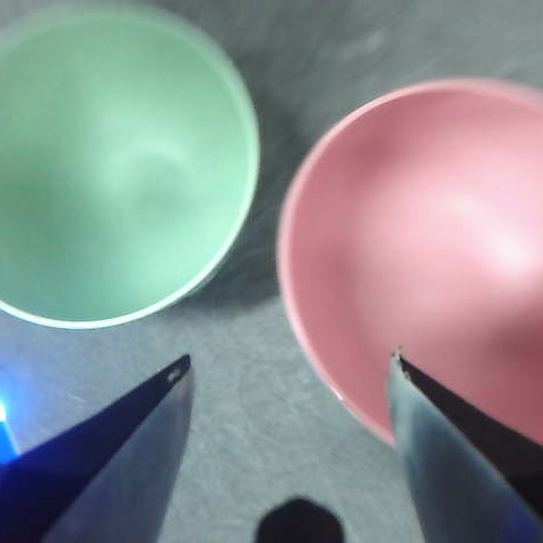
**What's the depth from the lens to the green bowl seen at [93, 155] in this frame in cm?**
about 30 centimeters

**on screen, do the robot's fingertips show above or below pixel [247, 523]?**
above

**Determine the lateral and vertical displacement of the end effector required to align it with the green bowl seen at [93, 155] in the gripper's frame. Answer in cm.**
left by 12 centimeters, up by 3 centimeters

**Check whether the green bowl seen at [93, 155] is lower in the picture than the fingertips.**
no

